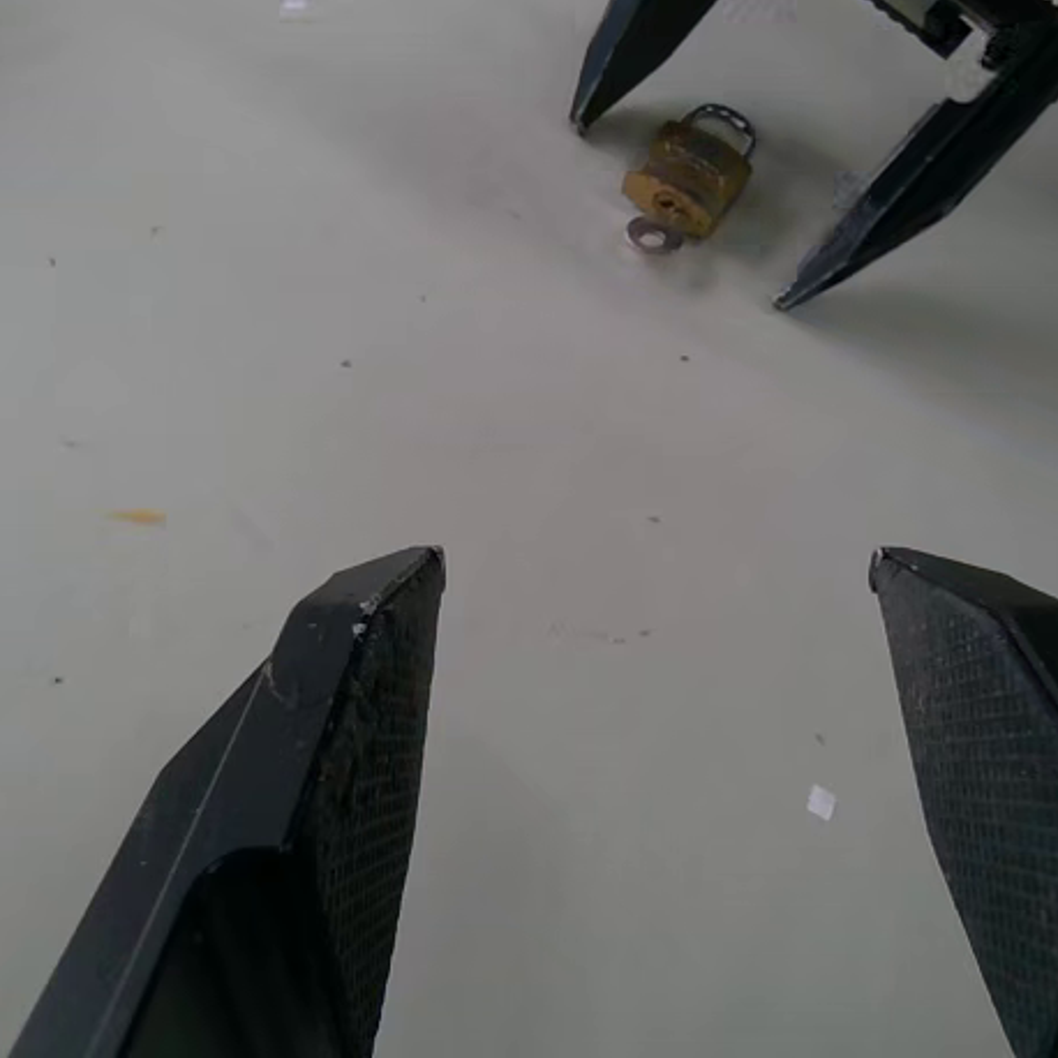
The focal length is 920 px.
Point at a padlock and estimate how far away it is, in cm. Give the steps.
Pixel: (684, 176)
Opposite edges: (655, 139), (736, 196)
Apparent size = sqrt((736 - 655)^2 + (196 - 139)^2) = 99 px
Physical size: about 2.4 cm
Distance = focal length * physical size / apparent size = 920 * 2.4 / 99 = 22.3 cm
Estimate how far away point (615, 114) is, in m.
0.24
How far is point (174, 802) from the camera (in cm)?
6.4
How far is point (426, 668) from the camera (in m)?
0.10
